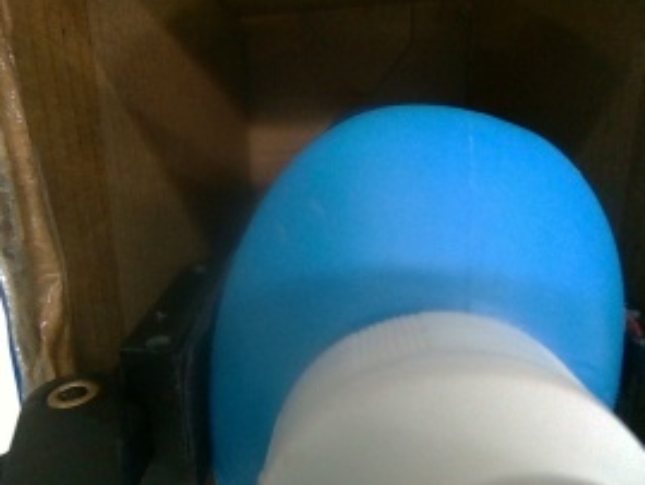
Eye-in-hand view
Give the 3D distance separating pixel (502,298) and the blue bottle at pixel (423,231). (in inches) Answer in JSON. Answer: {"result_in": 0.5}
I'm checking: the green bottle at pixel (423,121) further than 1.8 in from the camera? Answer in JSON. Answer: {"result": null}
